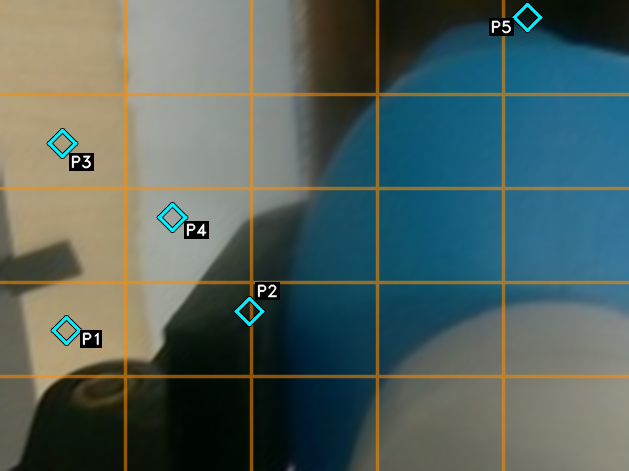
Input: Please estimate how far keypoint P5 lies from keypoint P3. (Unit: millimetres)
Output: 245mm
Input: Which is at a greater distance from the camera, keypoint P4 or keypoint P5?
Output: Keypoint P4
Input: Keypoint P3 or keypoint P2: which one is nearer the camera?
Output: Keypoint P2
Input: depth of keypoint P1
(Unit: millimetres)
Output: 418mm
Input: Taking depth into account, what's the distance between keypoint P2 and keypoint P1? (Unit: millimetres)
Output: 362mm
